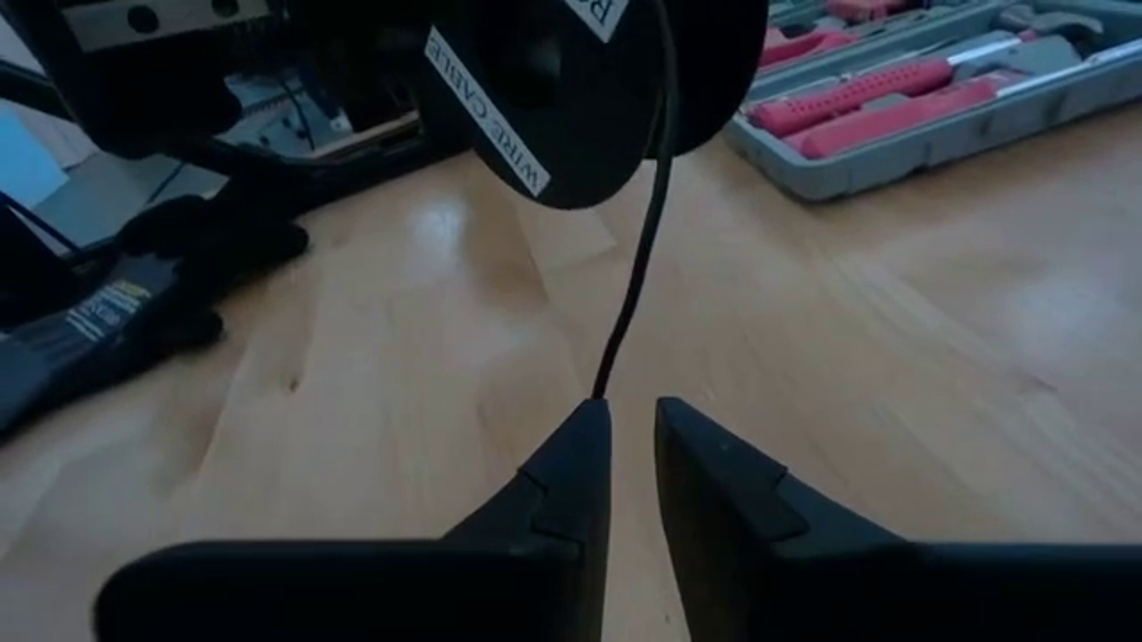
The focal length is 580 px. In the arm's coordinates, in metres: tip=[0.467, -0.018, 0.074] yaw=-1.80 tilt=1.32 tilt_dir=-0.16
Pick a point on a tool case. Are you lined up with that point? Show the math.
Tool case: pixel (1067, 97)
Where the gripper would land if lowered vertically: (697, 620)
Offset right in the image ≈ 0.208 m
Offset up in the image ≈ 0.194 m
Image right, in the arm's axes = (cos(yaw), sin(yaw)) = (cos(-1.80), sin(-1.80)) = (-0.227, -0.974)
Image up, in the arm's axes = (-sin(yaw), cos(yaw)) = (0.974, -0.227)
Move = offset right · image right + offset up · image up = 0.208 · (-0.227, -0.974) + 0.194 · (0.974, -0.227) = (0.142, -0.247) m
New position = tip + move = (0.467, -0.018) + (0.142, -0.247) = (0.609, -0.265) m
Length of the move = √(0.142² + (-0.247)²) = 0.285 m
Lined up (within 0.02 m)? 0.285 ≥ 0.02, so no
